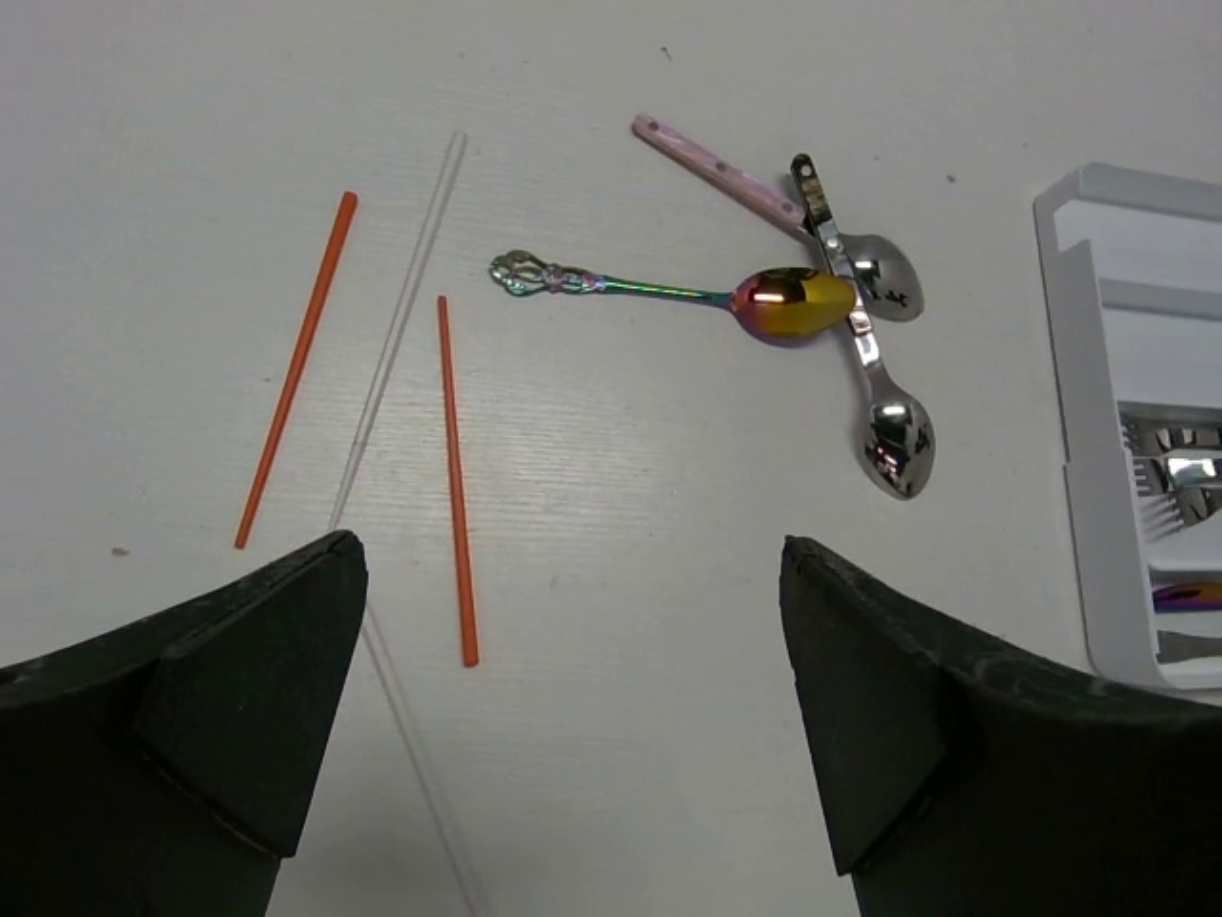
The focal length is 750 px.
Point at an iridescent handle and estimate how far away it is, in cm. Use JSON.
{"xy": [520, 272], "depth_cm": 40.6}
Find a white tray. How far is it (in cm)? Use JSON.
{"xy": [1131, 239], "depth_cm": 51.8}
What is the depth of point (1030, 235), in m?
0.50
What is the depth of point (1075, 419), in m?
0.46
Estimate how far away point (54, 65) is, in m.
0.37
